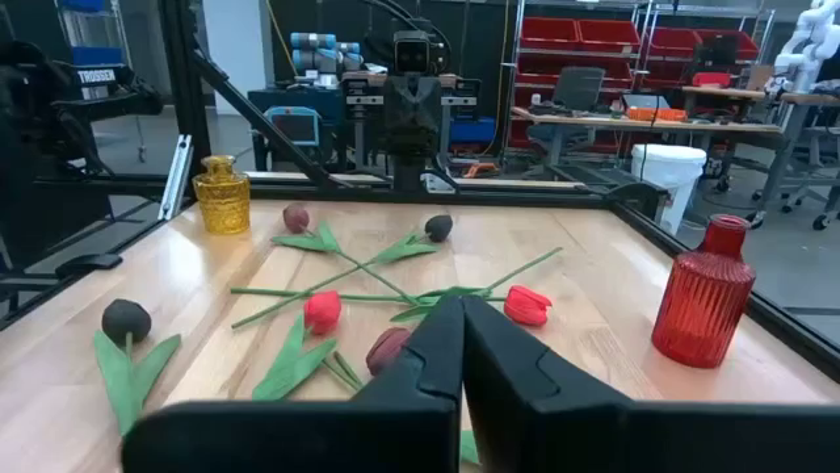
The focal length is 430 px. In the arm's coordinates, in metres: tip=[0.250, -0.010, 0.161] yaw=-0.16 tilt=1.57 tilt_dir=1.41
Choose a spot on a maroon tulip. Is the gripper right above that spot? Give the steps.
Maroon tulip: pixel (389, 343)
Spot straight below the gripper: below the picture
Error right in the picture ≈ -0.034 m
Error up in the picture ≈ 0.192 m
Picture right, in the arm's axes = (cos(yaw), sin(yaw)) = (cos(-0.16), sin(-0.16)) = (0.987, -0.159)
Picture up, in the arm's axes = (-sin(yaw), cos(yaw)) = (0.159, 0.987)
Move = error right × picture right + error up × picture up = -0.034 × (0.987, -0.159) + 0.192 × (0.159, 0.987) = (-0.003, 0.195) m
New position = tip + move = (0.250, -0.010) + (-0.003, 0.195) = (0.247, 0.185) m
Distance to move = √((-0.003)² + 0.195²) = 0.195 m
Lined up (within 0.02 m)? 0.195 ≥ 0.02, so no
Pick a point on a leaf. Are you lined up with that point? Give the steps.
Leaf: pixel (112, 360)
Spot straight below the gripper: below the picture
Error right in the picture ≈ -0.235 m
Error up in the picture ≈ 0.161 m
Picture right, in the arm's axes = (cos(yaw), sin(yaw)) = (cos(-0.16), sin(-0.16)) = (0.987, -0.159)
Picture up, in the arm's axes = (-sin(yaw), cos(yaw)) = (0.159, 0.987)
Move = error right × picture right + error up × picture up = -0.235 × (0.987, -0.159) + 0.161 × (0.159, 0.987) = (-0.206, 0.196) m
New position = tip + move = (0.250, -0.010) + (-0.206, 0.196) = (0.044, 0.186) m
Distance to move = √((-0.206)² + 0.196²) = 0.284 m
Lined up (within 0.02 m)? 0.284 ≥ 0.02, so no
